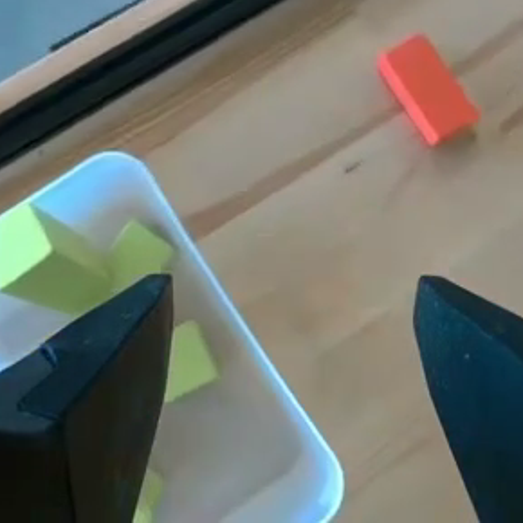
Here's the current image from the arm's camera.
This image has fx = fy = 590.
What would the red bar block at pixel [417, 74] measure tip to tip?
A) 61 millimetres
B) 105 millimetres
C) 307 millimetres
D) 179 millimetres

A

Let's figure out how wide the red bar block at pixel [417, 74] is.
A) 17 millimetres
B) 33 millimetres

B

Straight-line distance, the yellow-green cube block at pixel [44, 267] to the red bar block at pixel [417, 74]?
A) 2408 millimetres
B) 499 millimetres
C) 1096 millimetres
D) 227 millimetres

D

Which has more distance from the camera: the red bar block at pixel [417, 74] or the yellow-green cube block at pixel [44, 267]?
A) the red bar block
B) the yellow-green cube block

A

